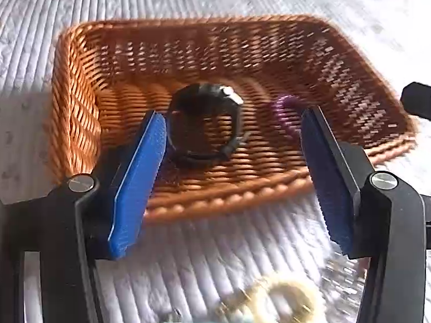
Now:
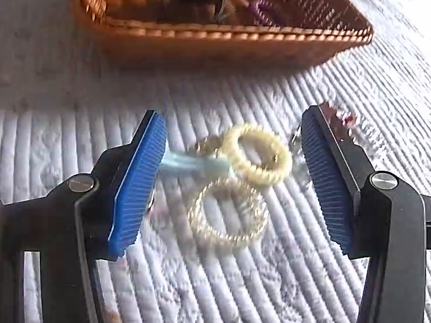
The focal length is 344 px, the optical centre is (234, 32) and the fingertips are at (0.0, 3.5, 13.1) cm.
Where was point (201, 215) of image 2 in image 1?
out of view
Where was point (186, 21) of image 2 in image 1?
[197, 171]
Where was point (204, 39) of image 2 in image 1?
[220, 206]
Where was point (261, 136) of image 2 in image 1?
[291, 283]
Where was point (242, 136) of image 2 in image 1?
[269, 289]
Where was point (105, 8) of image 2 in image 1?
[100, 134]
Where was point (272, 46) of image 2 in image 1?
[303, 188]
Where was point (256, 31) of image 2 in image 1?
[282, 180]
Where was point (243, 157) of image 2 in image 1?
[271, 310]
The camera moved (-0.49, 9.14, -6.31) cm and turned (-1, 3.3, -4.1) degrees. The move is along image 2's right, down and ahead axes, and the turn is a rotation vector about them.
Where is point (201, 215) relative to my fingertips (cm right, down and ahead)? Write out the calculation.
Same point in image 1: out of view, so can't triangulate
Depth by eye ≈ 19.4 cm
Right of the camera ≈ -2.1 cm
Down from the camera ≈ 11.6 cm
From the fingertips = (right, down, depth) - fingertips = (-2.1, 11.6, 19.4) - (0.0, 3.5, 13.1) = (-2.1, 8.1, 6.3) cm
Between the fingers? no
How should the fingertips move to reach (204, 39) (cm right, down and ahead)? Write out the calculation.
Same point in image 1: (220, 206)
Lens distortion: too large to triangulate
Depth by eye ≈ 24.4 cm
Right of the camera = (x - centre x) * depth / focal length = (204 - 234) * 24.4 / 344 = -2.1 cm
Down from the camera = (y - centre y) * depth / focal length = (39 - 32) * 24.4 / 344 = 0.5 cm
From the fingertips = (right, down, depth) - fingertips = (-2.1, 0.5, 24.4) - (0.0, 3.5, 13.1) = (-2.1, -3.0, 11.3) cm
Between the fingers? no
